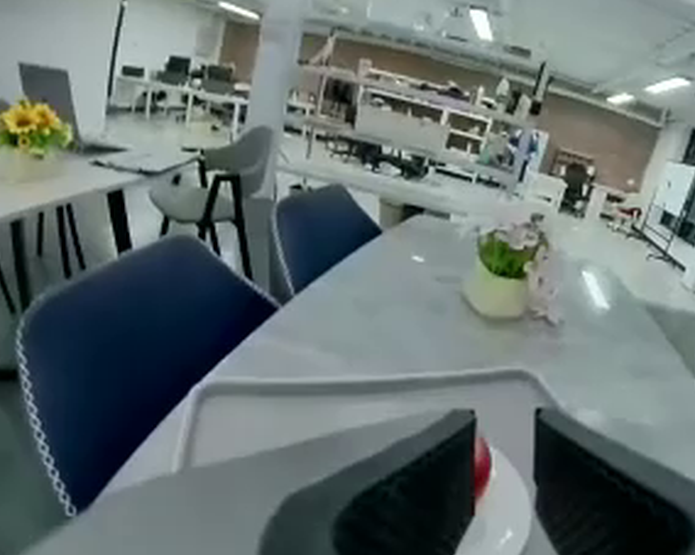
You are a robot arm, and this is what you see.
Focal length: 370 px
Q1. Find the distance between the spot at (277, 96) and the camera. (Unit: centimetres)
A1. It's roughly 276.5 cm from the lens.

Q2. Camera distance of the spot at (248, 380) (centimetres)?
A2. About 38.7 cm.

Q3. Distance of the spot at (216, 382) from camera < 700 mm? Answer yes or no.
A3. Yes

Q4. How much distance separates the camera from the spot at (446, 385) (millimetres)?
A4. Around 413 mm.

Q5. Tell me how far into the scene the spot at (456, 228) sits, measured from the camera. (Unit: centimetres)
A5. 101.2 cm or so.

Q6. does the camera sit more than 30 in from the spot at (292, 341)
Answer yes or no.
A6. No

